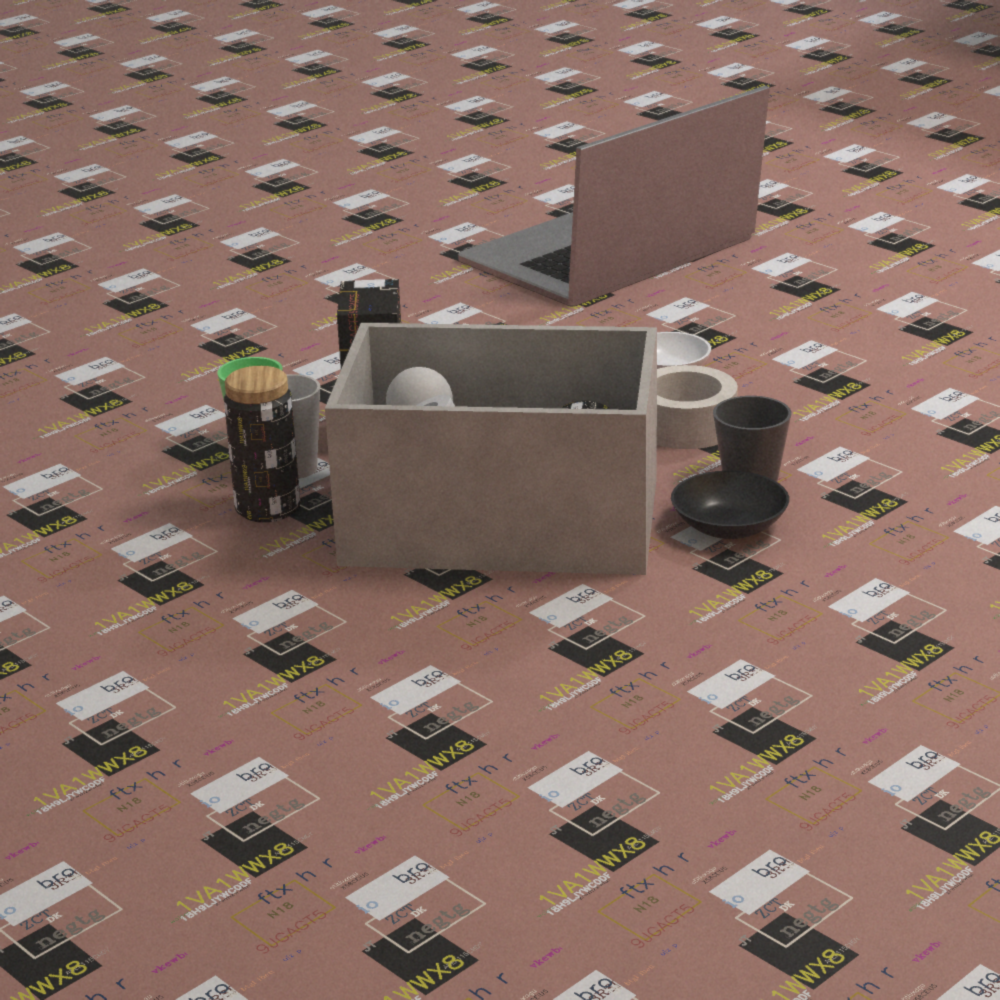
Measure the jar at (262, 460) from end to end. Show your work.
Physical size ≈ 15.7 cm
Endpoints: (254, 366), (268, 521)
Size in pixels = √((268 - 254)² + (521 - 366)²) = 156 px
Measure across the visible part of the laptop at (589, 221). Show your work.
Physical size ≈ 39.6 cm
Endpoints: (472, 266), (762, 155)
Size in pixels = √((762 - 472)² + (266 - 155)²) = 311 px
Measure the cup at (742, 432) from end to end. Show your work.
Physical size ≈ 7.2 cm
Endpoints: (715, 427), (785, 442)
Size in pixels = √((785 - 715)² + (442 - 427)²) = 72 px
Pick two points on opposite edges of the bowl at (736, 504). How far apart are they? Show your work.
Physical size ≈ 11.2 cm
Endpoints: (673, 504), (787, 504)
Size in pixels = 787 - 673 = 114 px
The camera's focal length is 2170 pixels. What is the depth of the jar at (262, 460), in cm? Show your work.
Distance from the camera = focal length × physical size / size in pixels = 2170 × 15.7 / 156 = 218.4 cm
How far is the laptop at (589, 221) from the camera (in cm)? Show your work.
Distance from the camera = focal length × physical size / size in pixels = 2170 × 39.6 / 311 = 276.3 cm
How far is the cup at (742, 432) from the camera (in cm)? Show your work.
Distance from the camera = focal length × physical size / size in pixels = 2170 × 7.2 / 72 = 217.0 cm
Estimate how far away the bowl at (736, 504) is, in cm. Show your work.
Distance from the camera = focal length × physical size / size in pixels = 2170 × 11.2 / 114 = 213.2 cm
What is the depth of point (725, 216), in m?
2.779
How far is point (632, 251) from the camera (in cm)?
268.4
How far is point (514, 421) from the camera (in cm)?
201.6
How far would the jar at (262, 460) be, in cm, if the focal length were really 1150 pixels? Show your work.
Distance from the camera = focal length × physical size / size in pixels = 1150 × 15.7 / 156 = 115.7 cm
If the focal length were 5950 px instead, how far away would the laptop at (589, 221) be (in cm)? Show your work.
Distance from the camera = focal length × physical size / size in pixels = 5950 × 39.6 / 311 = 757.6 cm
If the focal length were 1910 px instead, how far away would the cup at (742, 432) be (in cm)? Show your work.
Distance from the camera = focal length × physical size / size in pixels = 1910 × 7.2 / 72 = 191.0 cm
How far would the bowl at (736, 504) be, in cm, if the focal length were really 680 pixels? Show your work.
Distance from the camera = focal length × physical size / size in pixels = 680 × 11.2 / 114 = 66.8 cm
